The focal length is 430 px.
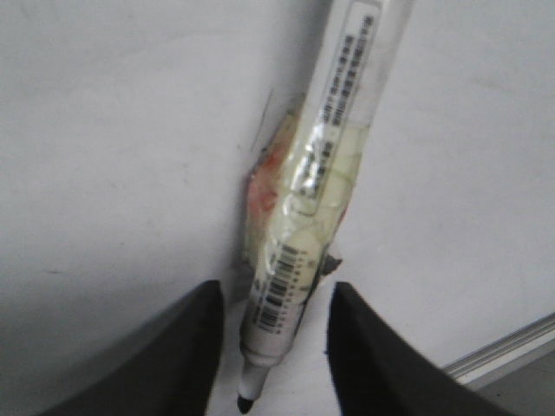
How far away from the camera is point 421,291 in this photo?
0.157 meters

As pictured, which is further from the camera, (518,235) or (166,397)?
(518,235)

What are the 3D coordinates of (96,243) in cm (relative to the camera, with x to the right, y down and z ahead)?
(-4.5, 1.3, 10.7)

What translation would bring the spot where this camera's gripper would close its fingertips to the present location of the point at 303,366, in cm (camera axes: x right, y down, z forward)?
(0.9, 2.9, 3.5)

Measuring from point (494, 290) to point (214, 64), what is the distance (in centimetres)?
14.2

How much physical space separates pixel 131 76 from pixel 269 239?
0.047 meters

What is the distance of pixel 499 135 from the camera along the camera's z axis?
0.456 ft

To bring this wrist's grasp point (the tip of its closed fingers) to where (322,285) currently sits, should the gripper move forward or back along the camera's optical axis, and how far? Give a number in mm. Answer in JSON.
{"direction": "forward", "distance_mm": 22}

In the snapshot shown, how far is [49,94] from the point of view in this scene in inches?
3.56

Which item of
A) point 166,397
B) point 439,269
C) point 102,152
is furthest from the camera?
point 439,269

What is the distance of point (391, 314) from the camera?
10.1cm

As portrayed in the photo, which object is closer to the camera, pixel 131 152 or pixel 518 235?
pixel 131 152

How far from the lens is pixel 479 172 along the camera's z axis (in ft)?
0.468

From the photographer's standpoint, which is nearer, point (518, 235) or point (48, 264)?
point (48, 264)

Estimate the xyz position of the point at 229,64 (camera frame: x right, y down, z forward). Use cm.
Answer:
(-1.1, -3.0, 10.1)

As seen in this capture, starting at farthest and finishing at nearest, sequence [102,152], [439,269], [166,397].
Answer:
[439,269]
[102,152]
[166,397]

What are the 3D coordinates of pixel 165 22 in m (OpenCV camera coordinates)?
(-0.024, -0.036, 0.093)

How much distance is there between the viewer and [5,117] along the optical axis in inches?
3.51

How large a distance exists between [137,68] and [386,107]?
0.066m

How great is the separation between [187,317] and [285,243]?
3.2 cm

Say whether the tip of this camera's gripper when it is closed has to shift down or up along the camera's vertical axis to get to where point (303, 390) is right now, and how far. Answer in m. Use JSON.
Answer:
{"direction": "down", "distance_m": 0.040}

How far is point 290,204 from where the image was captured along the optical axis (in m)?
0.091

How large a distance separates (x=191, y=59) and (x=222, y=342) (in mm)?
78

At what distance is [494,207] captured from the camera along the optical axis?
152 mm

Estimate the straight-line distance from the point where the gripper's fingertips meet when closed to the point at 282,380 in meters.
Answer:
0.047

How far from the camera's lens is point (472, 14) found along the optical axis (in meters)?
0.118
